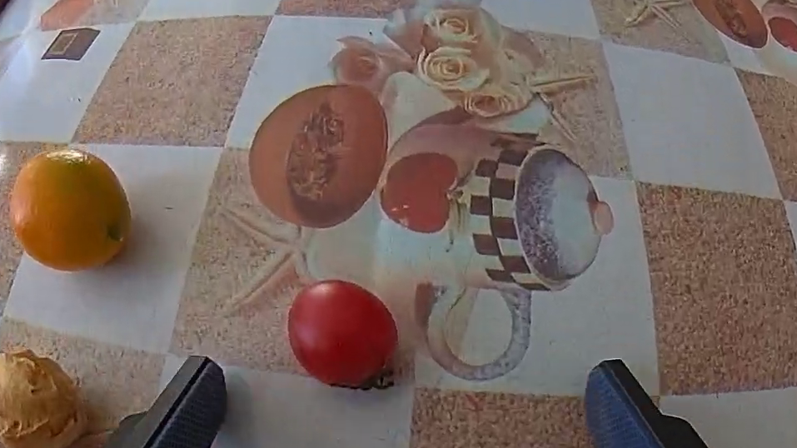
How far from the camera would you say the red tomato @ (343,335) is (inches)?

Approximately 4.1 inches

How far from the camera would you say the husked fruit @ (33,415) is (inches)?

Approximately 3.5 inches

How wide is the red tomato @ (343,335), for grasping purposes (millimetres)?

Approximately 24 millimetres

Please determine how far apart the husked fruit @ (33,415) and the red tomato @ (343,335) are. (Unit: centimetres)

Approximately 7.7 centimetres

